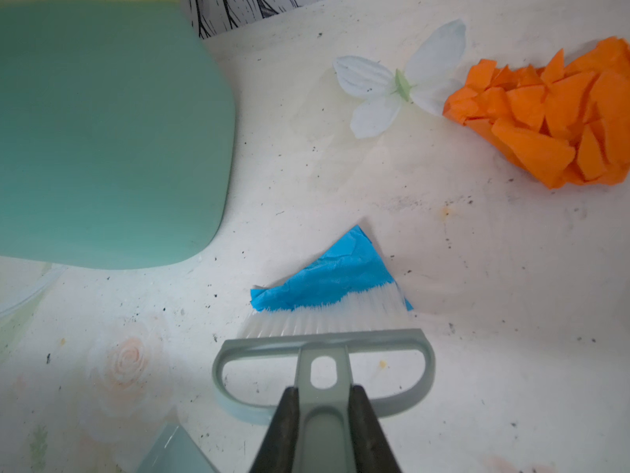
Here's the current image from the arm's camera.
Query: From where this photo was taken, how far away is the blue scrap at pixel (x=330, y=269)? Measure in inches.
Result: 7.3 inches
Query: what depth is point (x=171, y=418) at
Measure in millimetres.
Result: 198 millimetres
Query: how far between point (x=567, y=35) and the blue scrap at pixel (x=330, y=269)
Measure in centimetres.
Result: 22.0 centimetres
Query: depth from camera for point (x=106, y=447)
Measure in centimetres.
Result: 20.9 centimetres
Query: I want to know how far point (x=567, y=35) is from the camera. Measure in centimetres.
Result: 18.1 centimetres
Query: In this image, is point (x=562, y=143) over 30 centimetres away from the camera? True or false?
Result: False
